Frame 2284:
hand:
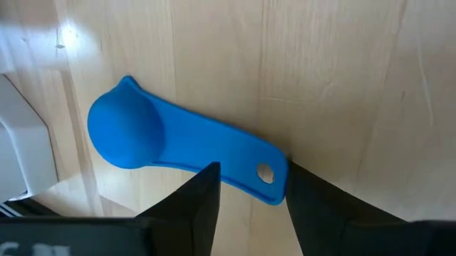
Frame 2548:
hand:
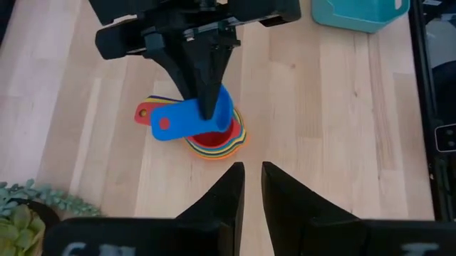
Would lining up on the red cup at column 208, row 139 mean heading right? No.
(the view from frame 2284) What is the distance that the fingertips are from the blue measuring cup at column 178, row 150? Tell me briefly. 4.5cm, roughly.
